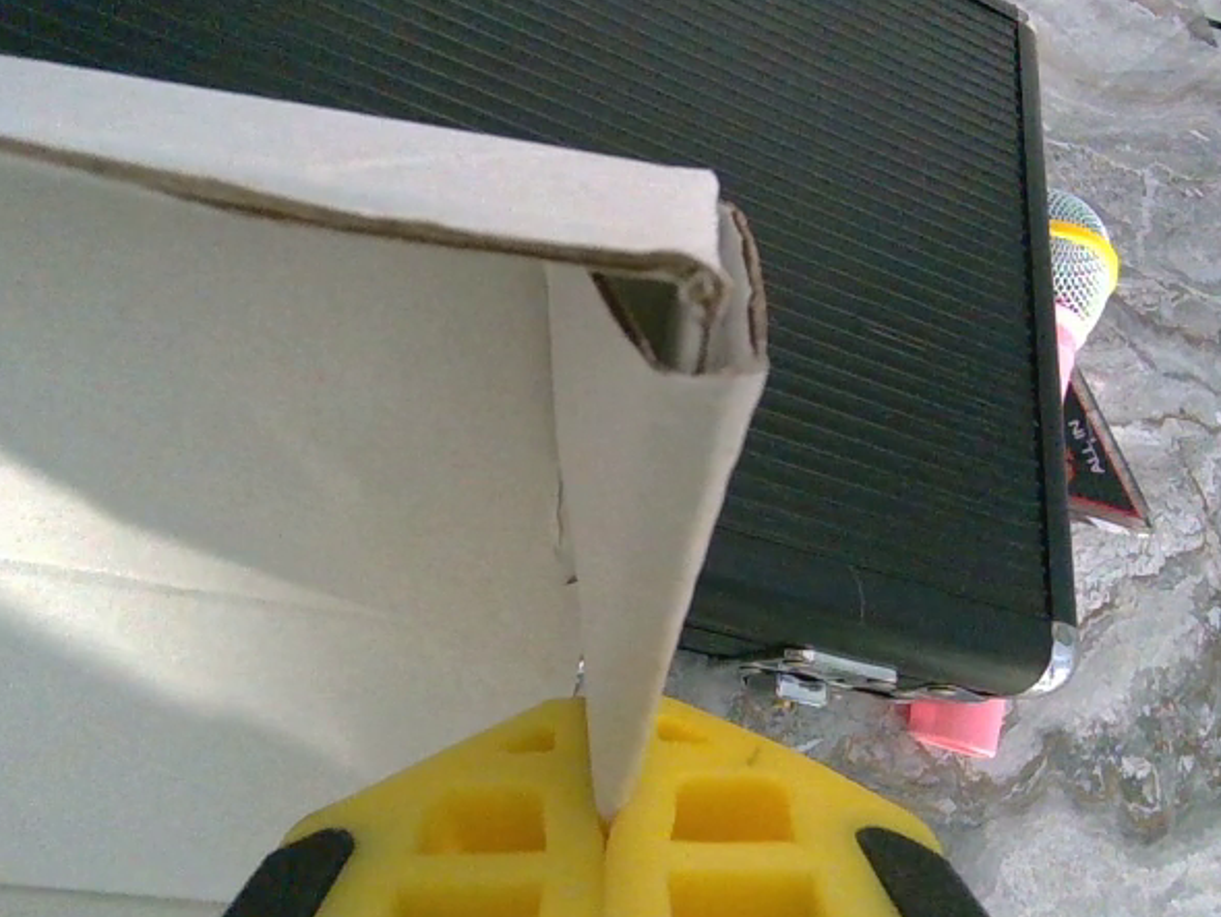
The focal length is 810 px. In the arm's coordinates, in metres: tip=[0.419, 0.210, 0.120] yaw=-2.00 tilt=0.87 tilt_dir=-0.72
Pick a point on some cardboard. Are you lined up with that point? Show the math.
Cardboard: pixel (340, 419)
Where the gripper would land if lowered vertically: (529, 748)
Gap right in the image ~ -0.032 m
Gap up in the image ~ 0.047 m
Image right, in the arm's axes = (cos(yaw), sin(yaw)) = (cos(-2.00), sin(-2.00)) = (-0.416, -0.909)
Image up, in the arm's axes = (-sin(yaw), cos(yaw)) = (0.909, -0.416)
Move = gap right * image right + gap up * image up = -0.032 * (-0.416, -0.909) + 0.047 * (0.909, -0.416) = (0.056, 0.010) m
Goal = tip + move = (0.419, 0.210) + (0.056, 0.010) = (0.475, 0.220) m
Distance to move = sqrt(0.056**2 + 0.010**2) = 0.057 m
Lined up (within 0.02 m)? 0.057 >= 0.02, so no
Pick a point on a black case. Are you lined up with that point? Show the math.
Black case: pixel (855, 92)
Where the gripper would land if lowered vertically: (529, 748)
Gap right in the image ~ 0.081 m
Gap up in the image ~ 0.154 m
Image right, in the arm's axes = (cos(yaw), sin(yaw)) = (cos(-2.00), sin(-2.00)) = (-0.416, -0.909)
Image up, in the arm's axes = (-sin(yaw), cos(yaw)) = (0.909, -0.416)
Move = gap right * image right + gap up * image up = 0.081 * (-0.416, -0.909) + 0.154 * (0.909, -0.416) = (0.106, -0.138) m
Goal = tip + move = (0.419, 0.210) + (0.106, -0.138) = (0.525, 0.072) m
Distance to move = sqrt(0.106**2 + (-0.138)**2) = 0.174 m
Lined up (within 0.02 m)? 0.174 >= 0.02, so no
